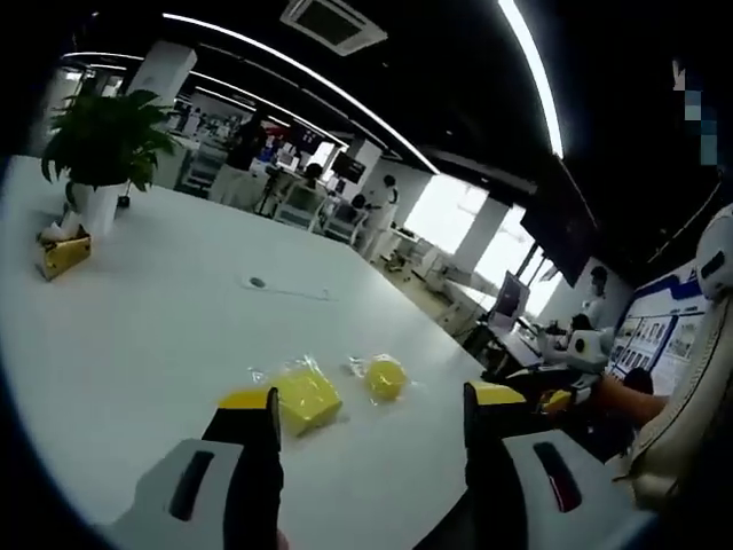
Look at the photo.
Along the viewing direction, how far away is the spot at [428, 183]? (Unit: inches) 227.6 in
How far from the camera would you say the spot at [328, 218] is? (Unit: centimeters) 332.0 cm
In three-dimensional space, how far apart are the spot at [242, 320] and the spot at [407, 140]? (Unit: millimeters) 5216 mm
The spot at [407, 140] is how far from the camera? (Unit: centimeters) 457.7 cm
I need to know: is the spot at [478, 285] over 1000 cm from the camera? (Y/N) N
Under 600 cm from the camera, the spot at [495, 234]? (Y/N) Y
